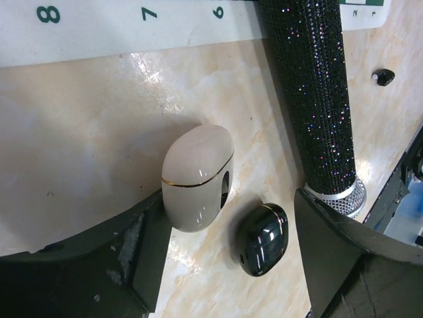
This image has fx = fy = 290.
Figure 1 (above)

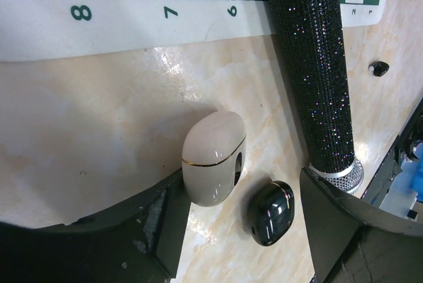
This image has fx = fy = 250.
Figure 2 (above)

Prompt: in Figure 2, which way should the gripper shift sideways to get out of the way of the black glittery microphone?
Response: left

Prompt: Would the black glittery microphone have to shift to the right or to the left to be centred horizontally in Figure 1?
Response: left

